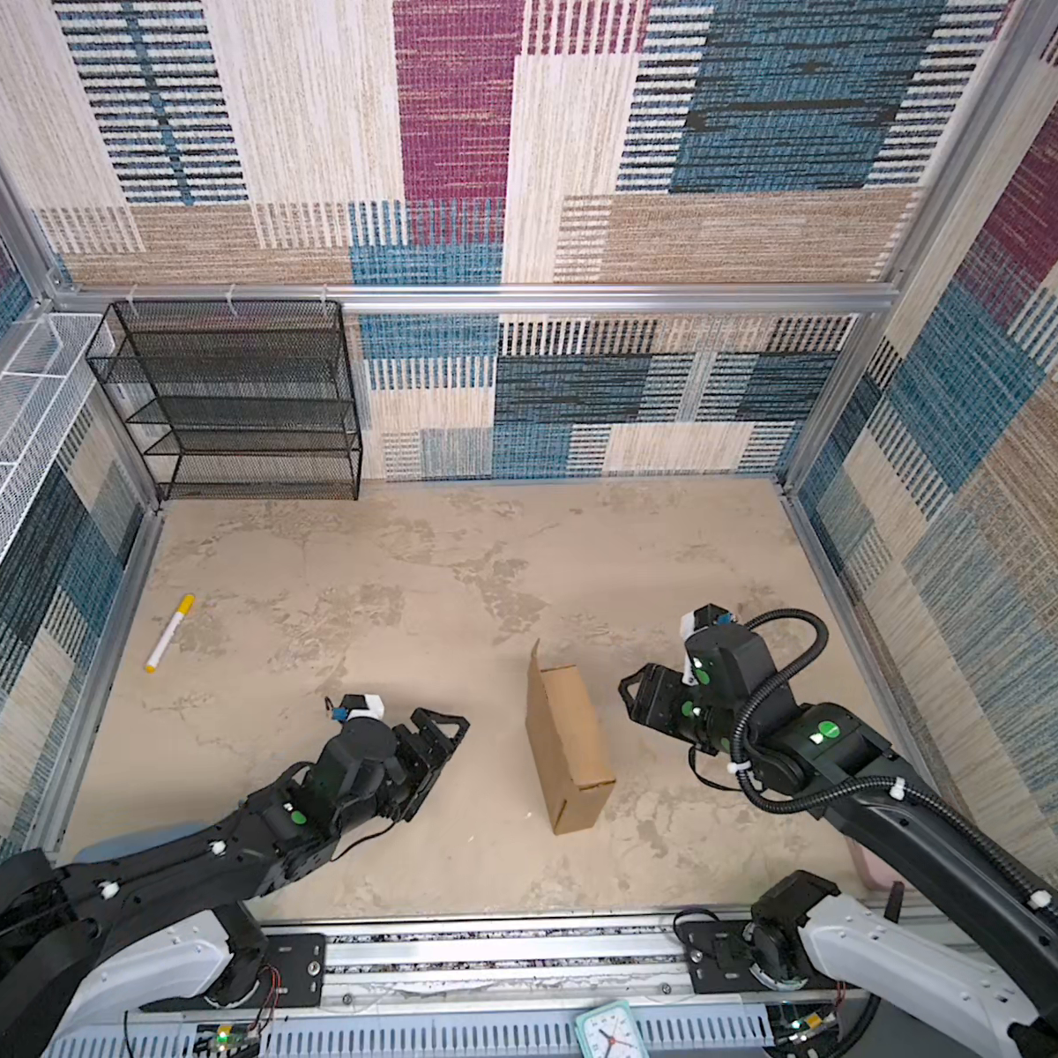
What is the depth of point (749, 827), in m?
0.851
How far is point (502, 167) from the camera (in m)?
0.852
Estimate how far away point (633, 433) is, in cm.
122.5
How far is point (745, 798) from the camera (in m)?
0.559
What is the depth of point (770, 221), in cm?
92.1
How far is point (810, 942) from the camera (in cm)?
63.2
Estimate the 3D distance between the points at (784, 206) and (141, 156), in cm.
83.8
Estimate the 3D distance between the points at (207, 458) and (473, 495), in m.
0.489
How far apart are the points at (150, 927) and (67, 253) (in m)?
0.858
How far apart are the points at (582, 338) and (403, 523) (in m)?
0.429
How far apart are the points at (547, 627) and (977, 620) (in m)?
0.555
